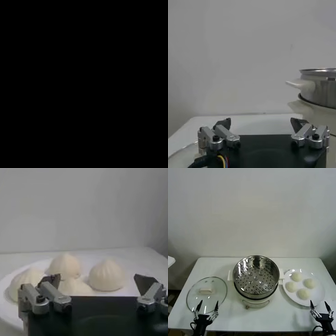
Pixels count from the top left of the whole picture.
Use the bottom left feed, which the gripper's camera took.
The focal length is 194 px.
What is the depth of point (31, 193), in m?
0.631
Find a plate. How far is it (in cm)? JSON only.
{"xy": [3, 299], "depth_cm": 33.5}
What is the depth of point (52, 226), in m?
0.663
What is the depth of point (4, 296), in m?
0.347
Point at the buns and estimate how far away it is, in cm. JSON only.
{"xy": [106, 275], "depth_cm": 37.8}
